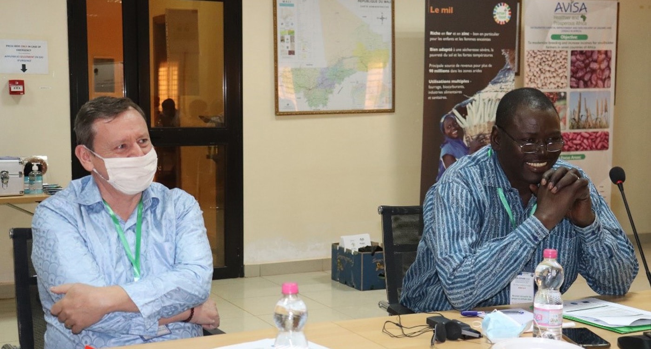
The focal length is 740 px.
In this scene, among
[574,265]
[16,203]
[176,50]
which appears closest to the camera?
[574,265]

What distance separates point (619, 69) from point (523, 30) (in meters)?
1.34

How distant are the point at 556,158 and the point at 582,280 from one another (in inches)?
149

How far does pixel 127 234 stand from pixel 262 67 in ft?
12.7

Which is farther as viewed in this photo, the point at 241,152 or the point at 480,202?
the point at 241,152

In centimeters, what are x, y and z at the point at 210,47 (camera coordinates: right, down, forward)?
(-91, -101, 583)

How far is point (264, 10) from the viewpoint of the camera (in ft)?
19.5

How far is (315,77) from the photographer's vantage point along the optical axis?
6.11 m

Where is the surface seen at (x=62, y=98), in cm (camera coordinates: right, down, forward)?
(-190, -55, 533)

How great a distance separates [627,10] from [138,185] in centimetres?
664

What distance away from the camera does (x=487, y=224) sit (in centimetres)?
245

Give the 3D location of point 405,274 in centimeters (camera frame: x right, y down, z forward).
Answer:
(28, 35, 259)

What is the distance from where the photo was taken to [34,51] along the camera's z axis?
5.22 m

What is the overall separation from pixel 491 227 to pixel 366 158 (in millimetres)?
3982

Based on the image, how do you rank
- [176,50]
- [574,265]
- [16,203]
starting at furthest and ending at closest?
[176,50]
[16,203]
[574,265]

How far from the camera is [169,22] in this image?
5.67 metres

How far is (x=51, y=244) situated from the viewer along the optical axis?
211 centimetres

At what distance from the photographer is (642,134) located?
7.64 metres

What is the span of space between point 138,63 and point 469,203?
3.82 metres

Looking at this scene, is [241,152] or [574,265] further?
[241,152]

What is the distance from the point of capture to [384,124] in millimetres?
6457

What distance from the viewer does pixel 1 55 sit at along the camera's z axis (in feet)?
16.8

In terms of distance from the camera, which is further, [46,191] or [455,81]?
[455,81]
